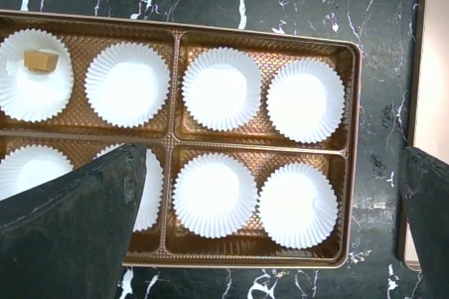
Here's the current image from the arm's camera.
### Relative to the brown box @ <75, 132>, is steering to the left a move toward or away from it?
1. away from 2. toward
2

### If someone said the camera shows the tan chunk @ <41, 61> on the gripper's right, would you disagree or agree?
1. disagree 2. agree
1

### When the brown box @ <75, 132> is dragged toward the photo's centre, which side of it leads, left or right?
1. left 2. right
2

